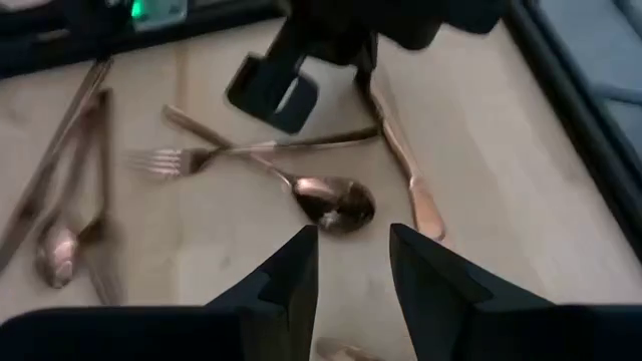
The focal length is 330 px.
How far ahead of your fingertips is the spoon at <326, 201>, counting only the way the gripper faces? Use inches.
4.5 inches.
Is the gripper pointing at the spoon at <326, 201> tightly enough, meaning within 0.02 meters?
Nope.
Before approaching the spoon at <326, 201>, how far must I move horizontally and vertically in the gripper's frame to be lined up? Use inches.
Left 0.3 inches, down 1.4 inches.
